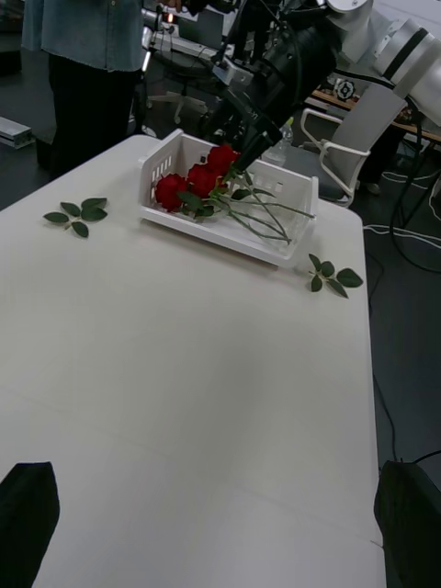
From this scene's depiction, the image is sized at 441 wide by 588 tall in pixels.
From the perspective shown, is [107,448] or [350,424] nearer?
[107,448]

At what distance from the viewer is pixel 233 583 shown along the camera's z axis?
0.34 metres

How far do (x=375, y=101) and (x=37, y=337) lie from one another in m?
2.04

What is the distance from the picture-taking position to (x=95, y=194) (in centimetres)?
79.2

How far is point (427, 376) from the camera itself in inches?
69.78

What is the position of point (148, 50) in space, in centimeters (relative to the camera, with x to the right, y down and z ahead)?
(-36.4, -127.1, 185.4)

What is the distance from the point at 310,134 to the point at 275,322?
1.97 metres

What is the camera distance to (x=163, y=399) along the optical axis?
47.0 cm

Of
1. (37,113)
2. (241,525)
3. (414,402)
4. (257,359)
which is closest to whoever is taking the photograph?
(241,525)

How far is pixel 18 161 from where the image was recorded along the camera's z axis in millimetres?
2246

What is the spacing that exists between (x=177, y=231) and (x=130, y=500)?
0.52 meters

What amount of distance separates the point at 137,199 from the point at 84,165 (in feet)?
0.85

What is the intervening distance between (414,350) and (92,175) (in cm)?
178.6

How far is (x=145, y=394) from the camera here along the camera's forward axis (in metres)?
0.47

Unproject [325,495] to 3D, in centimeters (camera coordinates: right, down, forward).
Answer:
(12.9, 24.3, 43.0)

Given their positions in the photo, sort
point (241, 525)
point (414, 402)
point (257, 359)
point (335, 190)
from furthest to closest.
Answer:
point (335, 190)
point (414, 402)
point (257, 359)
point (241, 525)

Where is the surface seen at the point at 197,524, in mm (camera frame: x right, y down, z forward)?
(-22, 242, 374)

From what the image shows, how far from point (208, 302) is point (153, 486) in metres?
0.31

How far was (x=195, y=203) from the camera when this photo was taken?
2.487 ft

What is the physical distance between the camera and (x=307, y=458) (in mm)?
458

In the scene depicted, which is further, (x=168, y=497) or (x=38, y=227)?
(x=38, y=227)

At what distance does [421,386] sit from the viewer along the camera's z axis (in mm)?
1712
